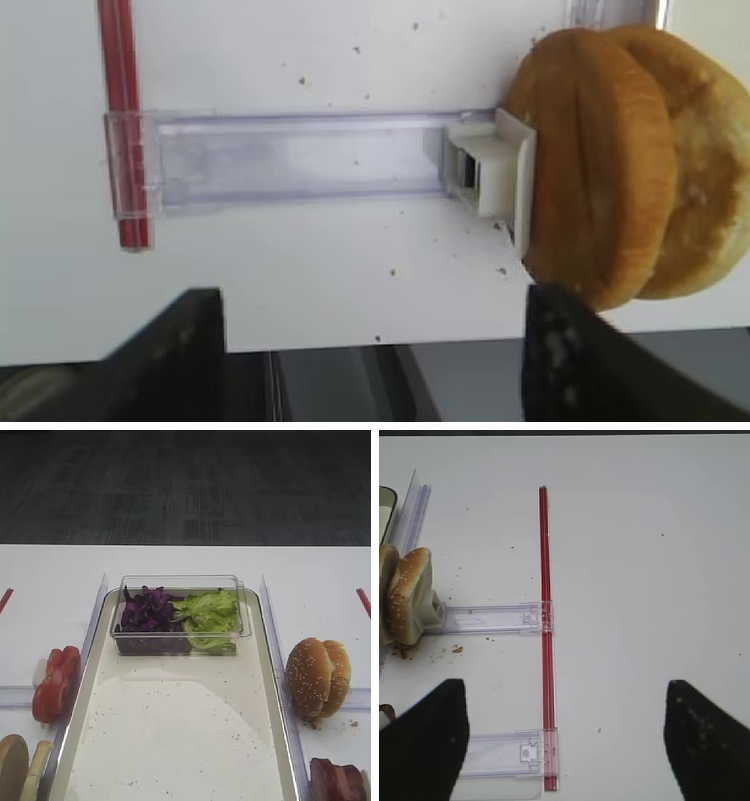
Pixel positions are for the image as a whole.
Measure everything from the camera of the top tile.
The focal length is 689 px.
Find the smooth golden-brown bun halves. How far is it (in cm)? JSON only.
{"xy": [637, 182], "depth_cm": 17.9}
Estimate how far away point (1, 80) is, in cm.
23.6
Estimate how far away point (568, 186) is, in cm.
20.6
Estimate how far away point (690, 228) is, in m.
0.21
